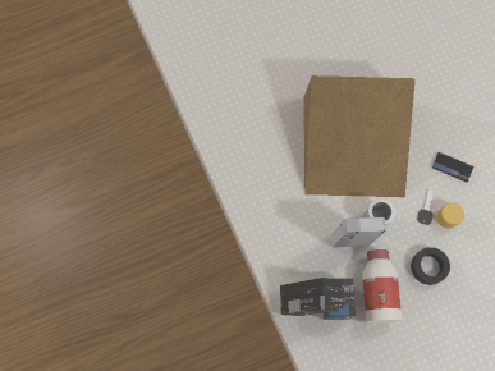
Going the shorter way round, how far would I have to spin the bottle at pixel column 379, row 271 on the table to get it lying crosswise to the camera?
87°

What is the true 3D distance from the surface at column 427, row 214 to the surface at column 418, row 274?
10 centimetres

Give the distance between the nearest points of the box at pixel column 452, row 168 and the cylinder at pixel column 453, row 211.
5 centimetres

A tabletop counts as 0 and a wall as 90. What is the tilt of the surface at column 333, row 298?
36°

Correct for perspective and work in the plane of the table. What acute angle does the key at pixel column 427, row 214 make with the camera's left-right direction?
75°

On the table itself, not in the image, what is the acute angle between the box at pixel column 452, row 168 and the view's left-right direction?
23°

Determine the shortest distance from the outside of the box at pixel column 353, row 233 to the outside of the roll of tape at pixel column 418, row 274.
6 centimetres

